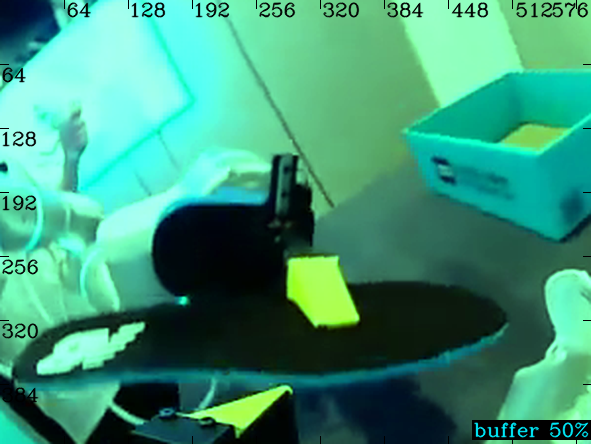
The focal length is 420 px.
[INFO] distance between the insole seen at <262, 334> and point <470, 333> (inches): 3.7
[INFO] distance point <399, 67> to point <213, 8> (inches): 37.1
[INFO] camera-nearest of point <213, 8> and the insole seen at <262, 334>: insole seen at <262, 334>
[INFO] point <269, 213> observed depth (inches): 10.4
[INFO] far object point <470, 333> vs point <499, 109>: point <499, 109>
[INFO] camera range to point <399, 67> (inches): 66.5
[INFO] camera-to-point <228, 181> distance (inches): 13.6
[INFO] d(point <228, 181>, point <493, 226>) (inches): 17.5
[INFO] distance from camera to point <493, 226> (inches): 23.5
